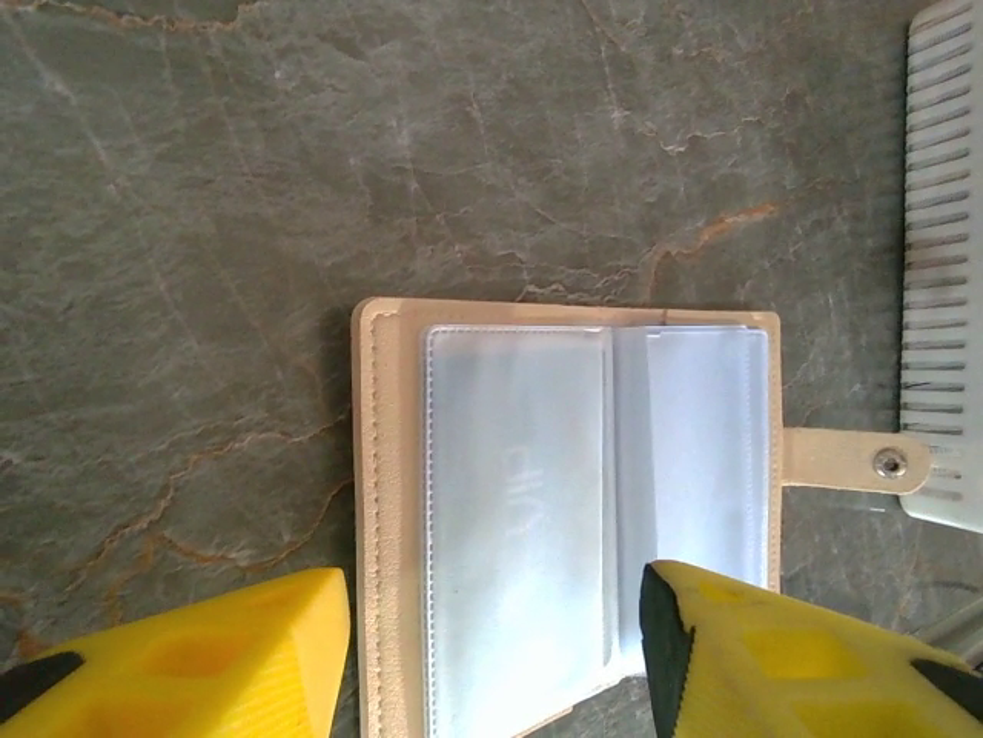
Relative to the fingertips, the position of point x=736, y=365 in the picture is higher.
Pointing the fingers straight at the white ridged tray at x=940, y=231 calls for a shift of 206 mm right and 9 mm up.
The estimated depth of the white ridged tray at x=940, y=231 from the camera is 276 mm.
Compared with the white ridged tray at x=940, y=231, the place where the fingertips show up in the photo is lower.
